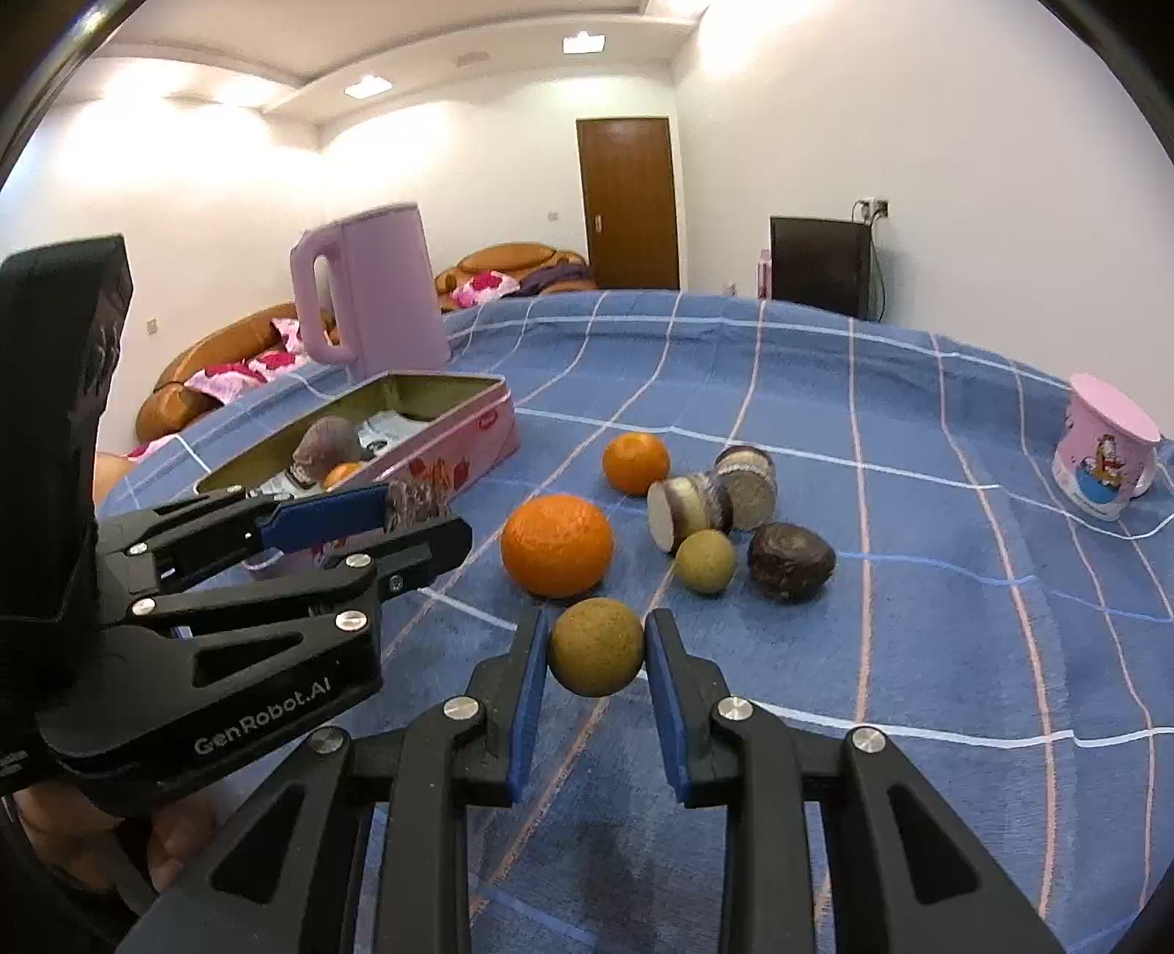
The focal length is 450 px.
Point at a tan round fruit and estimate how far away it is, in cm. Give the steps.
Pixel: (596, 646)
Opposite edges: (595, 597), (595, 698)
Size in pixels = 698 - 597 = 101 px
True size ~ 2.6 cm
Distance = focal length * true size / size in pixels = 450 * 2.6 / 101 = 11.6 cm
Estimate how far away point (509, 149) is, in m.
3.221
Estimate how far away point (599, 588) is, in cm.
19.0
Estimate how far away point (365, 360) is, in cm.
45.8
